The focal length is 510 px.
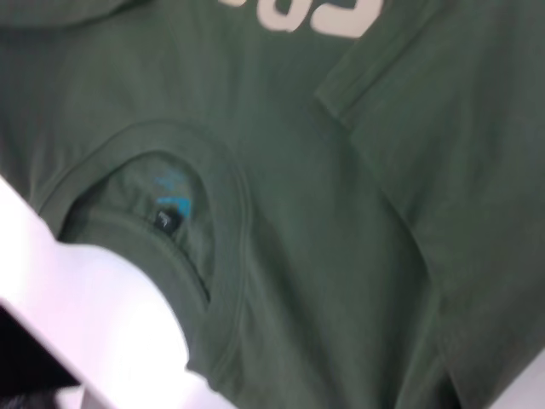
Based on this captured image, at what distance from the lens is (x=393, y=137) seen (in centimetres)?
23.4

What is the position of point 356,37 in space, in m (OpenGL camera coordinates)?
(0.038, 0.081, -0.249)

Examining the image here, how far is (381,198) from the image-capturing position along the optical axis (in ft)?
0.804

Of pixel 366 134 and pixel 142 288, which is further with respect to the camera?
pixel 142 288

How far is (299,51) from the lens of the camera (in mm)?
268

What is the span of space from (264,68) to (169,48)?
0.075 metres

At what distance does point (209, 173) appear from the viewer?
297 mm

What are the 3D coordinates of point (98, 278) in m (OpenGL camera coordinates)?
(-0.123, -0.050, -0.355)

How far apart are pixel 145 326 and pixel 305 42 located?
20.0 cm

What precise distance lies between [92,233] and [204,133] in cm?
11.1

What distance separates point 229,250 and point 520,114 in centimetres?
16.0

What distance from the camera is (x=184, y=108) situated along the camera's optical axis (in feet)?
1.027

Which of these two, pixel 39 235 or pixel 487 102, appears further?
pixel 39 235

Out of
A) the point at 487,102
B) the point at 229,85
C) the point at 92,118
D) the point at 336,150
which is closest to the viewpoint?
the point at 487,102

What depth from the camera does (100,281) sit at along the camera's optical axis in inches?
13.90

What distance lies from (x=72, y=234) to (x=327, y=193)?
19.9 centimetres

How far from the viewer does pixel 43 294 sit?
0.391 m

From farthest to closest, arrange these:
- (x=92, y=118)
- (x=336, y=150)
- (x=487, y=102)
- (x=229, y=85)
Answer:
(x=92, y=118), (x=229, y=85), (x=336, y=150), (x=487, y=102)

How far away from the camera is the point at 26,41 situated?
395 mm

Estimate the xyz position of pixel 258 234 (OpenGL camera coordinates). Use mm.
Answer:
(-10, -16, -277)

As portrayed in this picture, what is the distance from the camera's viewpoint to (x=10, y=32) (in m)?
0.406

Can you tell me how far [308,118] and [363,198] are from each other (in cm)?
5.1
